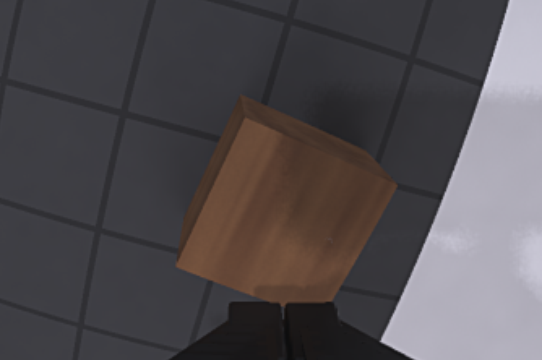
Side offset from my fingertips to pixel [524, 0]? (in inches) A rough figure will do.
My estimate is 3 in right.
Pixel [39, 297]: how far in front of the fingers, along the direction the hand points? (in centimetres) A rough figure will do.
Something like 4 cm.
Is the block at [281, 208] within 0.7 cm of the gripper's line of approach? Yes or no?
No.
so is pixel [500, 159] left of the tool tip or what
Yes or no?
No.
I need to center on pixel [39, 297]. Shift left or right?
For pixel [39, 297], it's left.
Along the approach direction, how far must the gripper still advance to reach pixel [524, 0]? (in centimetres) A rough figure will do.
Approximately 5 cm.
